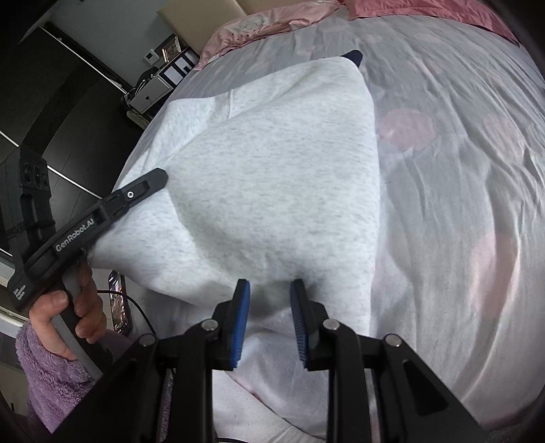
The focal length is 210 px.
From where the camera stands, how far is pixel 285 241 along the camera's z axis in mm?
128

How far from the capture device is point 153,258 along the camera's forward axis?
14.6 cm

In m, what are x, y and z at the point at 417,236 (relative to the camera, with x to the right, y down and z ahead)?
(0.123, 0.007, 0.147)

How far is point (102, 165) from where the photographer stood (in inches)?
49.51

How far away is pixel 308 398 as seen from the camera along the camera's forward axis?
139 mm

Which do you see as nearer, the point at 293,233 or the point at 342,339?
the point at 342,339

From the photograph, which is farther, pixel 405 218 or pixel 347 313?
pixel 405 218

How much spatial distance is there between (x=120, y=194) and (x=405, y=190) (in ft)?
0.752

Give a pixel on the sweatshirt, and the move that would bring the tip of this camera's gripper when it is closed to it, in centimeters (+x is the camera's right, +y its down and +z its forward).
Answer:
(273,170), offset (0.0, -7.8, 2.0)

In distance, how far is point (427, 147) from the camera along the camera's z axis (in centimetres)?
16.6

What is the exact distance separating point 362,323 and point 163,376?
0.116 m

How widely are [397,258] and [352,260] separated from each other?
0.061 meters

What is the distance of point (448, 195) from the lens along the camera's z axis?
0.462ft

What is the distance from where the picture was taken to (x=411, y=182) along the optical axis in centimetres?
16.5

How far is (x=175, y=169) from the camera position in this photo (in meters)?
0.155

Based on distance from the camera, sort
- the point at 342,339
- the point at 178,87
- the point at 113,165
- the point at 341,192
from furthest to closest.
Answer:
the point at 113,165 → the point at 178,87 → the point at 341,192 → the point at 342,339

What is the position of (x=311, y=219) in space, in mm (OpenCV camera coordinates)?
(25, -5, 131)

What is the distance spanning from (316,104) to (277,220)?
0.407 feet
